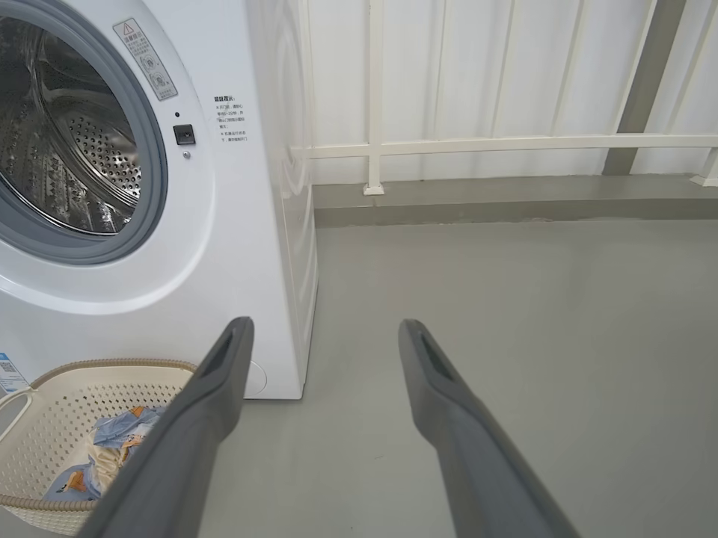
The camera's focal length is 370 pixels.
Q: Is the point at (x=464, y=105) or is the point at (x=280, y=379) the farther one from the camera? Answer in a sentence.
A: Comparing the point at (x=464, y=105) with the point at (x=280, y=379), the object at greater depth is the point at (x=464, y=105).
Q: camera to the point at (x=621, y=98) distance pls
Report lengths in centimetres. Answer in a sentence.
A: The point at (x=621, y=98) has a depth from the camera of 116.7 cm.
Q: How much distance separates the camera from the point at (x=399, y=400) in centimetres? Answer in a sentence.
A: Relative to the camera, the point at (x=399, y=400) sits at a depth of 62.7 cm.
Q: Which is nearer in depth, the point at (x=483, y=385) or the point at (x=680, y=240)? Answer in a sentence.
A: Depth-wise, of the point at (x=483, y=385) and the point at (x=680, y=240), the nearer is the point at (x=483, y=385).
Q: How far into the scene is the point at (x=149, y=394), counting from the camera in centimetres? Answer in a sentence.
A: The distance from the camera to the point at (x=149, y=394) comes out to 54.5 cm.
